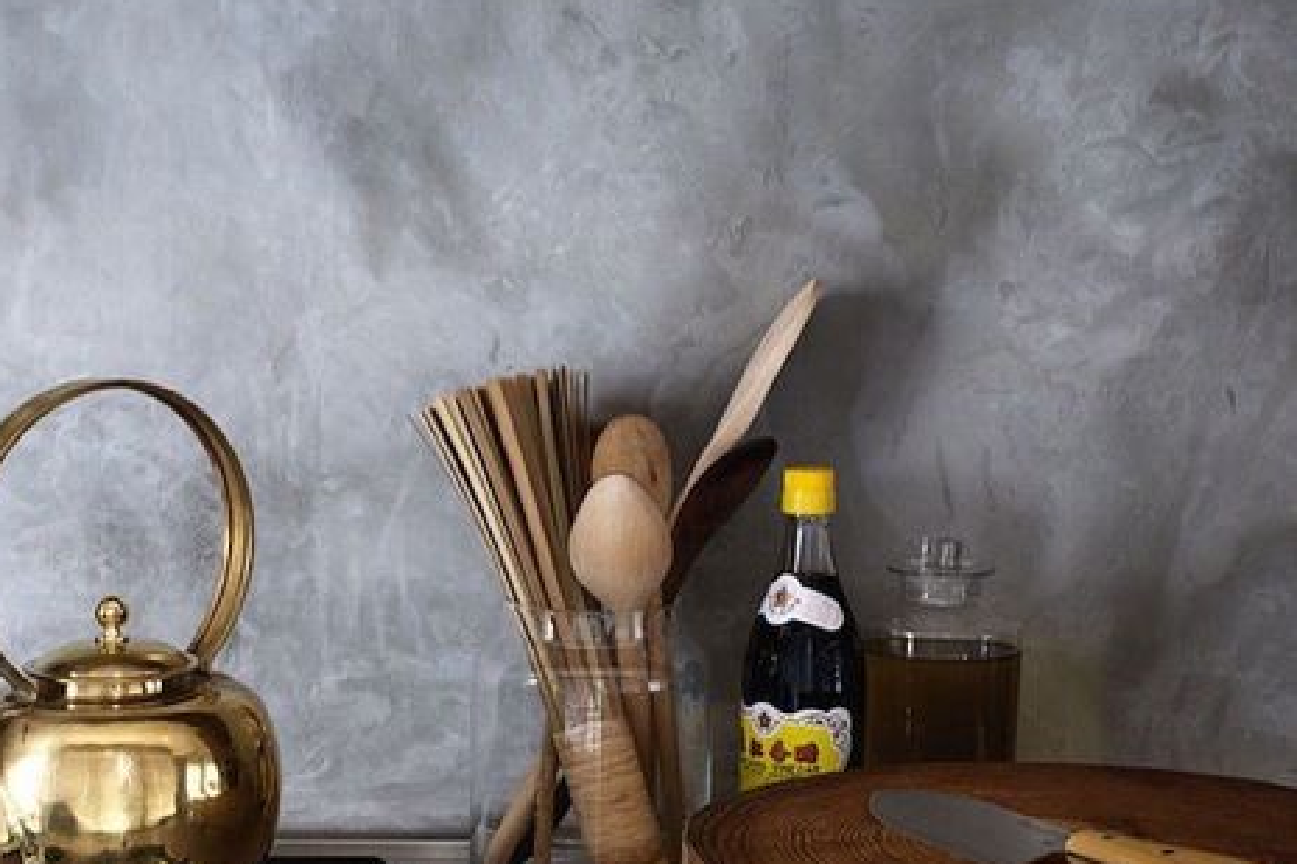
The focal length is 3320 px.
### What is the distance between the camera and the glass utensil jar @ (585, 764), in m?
1.87 meters

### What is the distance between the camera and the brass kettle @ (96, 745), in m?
1.68 meters

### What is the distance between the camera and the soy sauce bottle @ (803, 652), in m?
1.91 meters

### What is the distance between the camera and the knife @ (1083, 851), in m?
1.65 meters

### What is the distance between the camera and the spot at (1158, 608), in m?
2.06 meters

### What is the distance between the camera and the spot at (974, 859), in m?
1.67 meters

